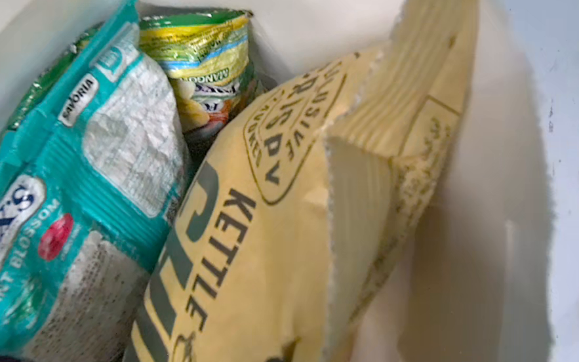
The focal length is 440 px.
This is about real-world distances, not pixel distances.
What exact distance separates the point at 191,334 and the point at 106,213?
8.6cm

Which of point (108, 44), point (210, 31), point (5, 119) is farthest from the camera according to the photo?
point (210, 31)

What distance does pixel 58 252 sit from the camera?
166 millimetres

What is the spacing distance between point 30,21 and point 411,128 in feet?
0.339

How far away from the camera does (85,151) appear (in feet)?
0.559

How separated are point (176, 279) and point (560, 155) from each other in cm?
39.8

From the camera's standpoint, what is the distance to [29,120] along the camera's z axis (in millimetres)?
142

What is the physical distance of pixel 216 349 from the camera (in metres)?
0.108

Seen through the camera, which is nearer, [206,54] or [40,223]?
[40,223]

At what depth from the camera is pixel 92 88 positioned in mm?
163

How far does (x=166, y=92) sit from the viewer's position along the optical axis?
7.46 inches

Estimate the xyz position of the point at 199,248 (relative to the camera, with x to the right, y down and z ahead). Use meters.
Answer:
(-0.025, 0.017, 0.126)

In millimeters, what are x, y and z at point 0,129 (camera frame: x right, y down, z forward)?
(-94, -16, 142)

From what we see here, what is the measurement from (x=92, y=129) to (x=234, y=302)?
100 millimetres

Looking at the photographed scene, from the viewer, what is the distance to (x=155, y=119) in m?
0.192

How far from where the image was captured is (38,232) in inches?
6.19

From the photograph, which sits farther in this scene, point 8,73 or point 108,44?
point 108,44

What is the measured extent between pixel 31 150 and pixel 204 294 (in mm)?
83

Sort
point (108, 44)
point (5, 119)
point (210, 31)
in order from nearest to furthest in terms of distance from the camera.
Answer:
point (5, 119)
point (108, 44)
point (210, 31)

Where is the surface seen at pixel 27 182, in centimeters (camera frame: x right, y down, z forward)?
(-9.1, 0.0, 15.3)

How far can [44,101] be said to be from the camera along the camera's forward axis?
14.5cm

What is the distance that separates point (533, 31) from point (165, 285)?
0.395 meters

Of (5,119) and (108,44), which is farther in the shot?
(108,44)
